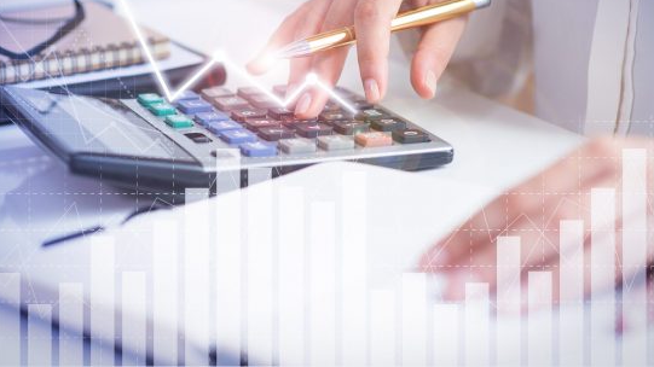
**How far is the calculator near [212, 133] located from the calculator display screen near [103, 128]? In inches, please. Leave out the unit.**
2.1

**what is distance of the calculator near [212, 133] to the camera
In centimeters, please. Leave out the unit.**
60.4

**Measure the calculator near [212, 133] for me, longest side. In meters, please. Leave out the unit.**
0.207

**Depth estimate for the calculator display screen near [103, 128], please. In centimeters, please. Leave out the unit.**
58.1

